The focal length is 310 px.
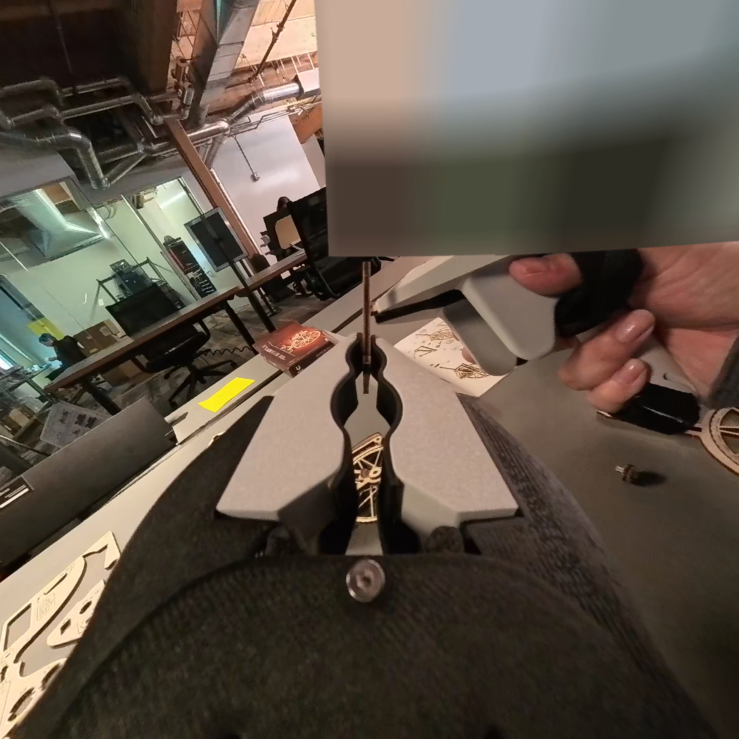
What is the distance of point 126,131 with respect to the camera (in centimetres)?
426.1

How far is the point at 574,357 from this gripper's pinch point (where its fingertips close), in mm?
105

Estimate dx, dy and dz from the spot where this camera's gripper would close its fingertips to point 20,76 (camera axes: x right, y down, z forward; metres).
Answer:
(-3.584, -2.988, 3.029)

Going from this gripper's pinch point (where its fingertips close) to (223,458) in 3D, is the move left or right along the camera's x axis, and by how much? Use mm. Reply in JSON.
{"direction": "left", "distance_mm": 36}

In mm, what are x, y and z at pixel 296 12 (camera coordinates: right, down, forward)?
(-1043, -5080, 4412)

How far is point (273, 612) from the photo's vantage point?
46 millimetres

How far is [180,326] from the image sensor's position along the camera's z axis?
2618mm

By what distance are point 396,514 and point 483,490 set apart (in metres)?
0.023

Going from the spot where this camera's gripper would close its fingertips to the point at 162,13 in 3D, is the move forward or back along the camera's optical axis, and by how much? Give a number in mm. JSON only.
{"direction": "forward", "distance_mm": 2642}

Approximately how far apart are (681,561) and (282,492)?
165 mm

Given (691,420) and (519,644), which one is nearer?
(519,644)

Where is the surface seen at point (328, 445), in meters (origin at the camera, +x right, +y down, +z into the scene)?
(-0.010, 0.019, 0.079)

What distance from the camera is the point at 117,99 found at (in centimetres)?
350.2

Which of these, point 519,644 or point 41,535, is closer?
point 519,644

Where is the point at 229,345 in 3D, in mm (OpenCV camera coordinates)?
(-1819, -308, 4031)

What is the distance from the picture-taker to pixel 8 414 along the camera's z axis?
4444 millimetres

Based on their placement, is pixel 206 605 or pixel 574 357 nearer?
pixel 206 605

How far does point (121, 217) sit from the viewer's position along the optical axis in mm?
4976

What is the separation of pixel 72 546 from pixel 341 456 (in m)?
0.431

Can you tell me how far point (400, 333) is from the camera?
426 mm

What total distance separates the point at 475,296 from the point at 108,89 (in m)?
5.887

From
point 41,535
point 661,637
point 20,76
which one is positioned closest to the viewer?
point 661,637

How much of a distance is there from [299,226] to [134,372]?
14.879 ft

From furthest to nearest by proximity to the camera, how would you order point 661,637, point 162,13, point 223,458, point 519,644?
point 162,13 → point 661,637 → point 223,458 → point 519,644

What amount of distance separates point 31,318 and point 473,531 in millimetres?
7088

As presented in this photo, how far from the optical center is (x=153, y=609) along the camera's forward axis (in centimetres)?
5.0

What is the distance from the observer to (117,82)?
351.9 cm
